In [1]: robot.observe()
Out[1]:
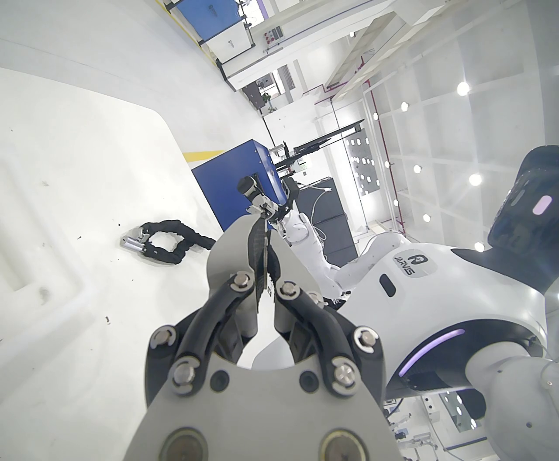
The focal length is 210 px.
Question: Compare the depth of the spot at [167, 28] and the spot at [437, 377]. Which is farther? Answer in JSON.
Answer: {"estimate": "spot at [167, 28]"}

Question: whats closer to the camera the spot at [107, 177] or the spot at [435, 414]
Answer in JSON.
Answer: {"estimate": "spot at [107, 177]"}

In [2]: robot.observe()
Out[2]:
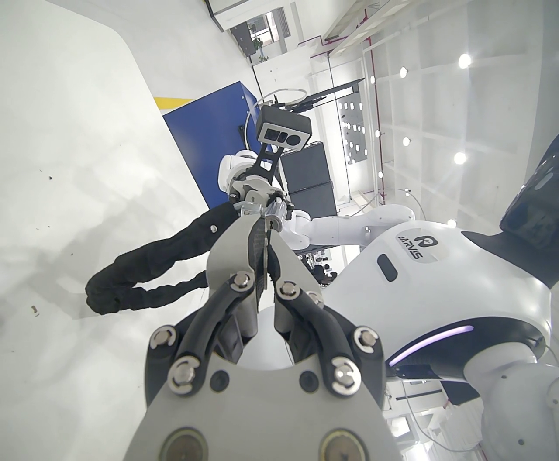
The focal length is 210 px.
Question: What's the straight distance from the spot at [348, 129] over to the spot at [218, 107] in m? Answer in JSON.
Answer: {"estimate_m": 6.37}

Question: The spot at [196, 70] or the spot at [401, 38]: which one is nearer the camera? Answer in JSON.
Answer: {"estimate": "spot at [196, 70]"}

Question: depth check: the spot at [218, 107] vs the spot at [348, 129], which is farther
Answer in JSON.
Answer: {"estimate": "spot at [348, 129]"}

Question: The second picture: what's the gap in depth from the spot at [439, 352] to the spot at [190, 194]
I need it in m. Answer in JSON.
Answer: {"estimate_m": 0.31}

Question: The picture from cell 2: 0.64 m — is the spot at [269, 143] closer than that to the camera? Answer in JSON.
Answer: {"estimate": true}

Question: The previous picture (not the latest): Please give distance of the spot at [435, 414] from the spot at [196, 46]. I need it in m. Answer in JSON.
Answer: {"estimate_m": 9.09}

